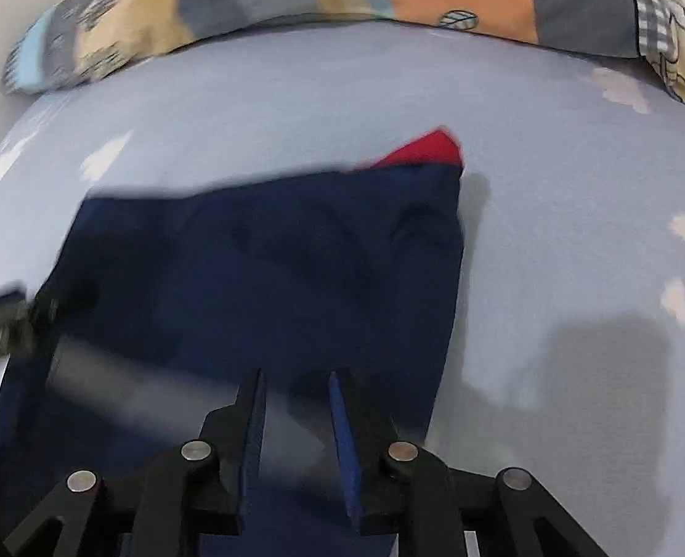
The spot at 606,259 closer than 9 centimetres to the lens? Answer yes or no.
No.

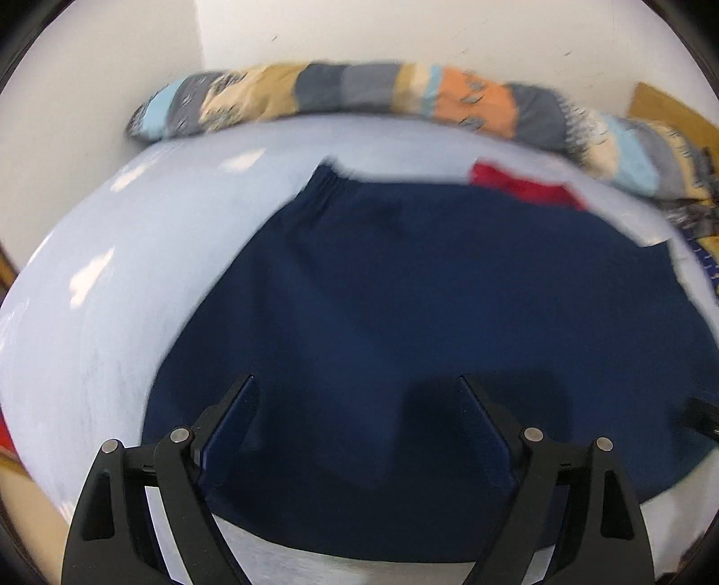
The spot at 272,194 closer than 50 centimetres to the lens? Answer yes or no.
Yes.

